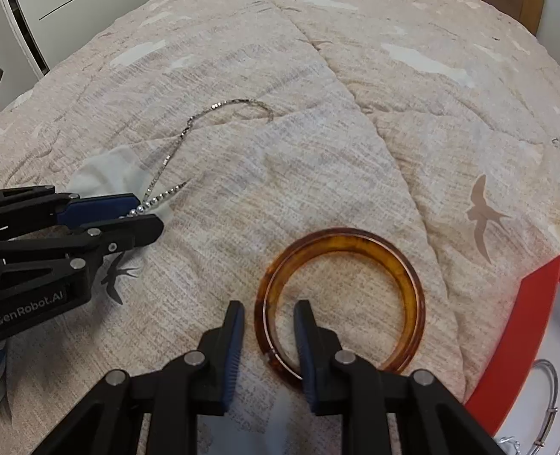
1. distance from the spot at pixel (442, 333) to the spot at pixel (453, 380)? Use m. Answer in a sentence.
The straight-line distance between the spot at pixel (442, 333) and the spot at pixel (453, 380) is 0.024 meters.
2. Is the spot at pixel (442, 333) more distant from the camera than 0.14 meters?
Nope.
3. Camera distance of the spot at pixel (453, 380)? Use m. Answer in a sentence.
From where the picture was taken, the spot at pixel (453, 380) is about 0.084 meters away.
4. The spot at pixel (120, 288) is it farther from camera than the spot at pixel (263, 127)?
Nope.
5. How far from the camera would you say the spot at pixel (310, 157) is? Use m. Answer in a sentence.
Looking through the camera, the spot at pixel (310, 157) is about 0.142 meters away.
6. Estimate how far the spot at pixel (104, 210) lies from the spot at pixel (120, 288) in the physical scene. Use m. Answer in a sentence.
Between the spot at pixel (120, 288) and the spot at pixel (104, 210), the distance is 0.050 meters.
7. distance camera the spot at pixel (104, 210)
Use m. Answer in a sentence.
The estimated depth of the spot at pixel (104, 210) from the camera is 0.127 meters.
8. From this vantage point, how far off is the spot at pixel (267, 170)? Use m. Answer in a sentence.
In camera coordinates, the spot at pixel (267, 170) has a depth of 0.138 meters.
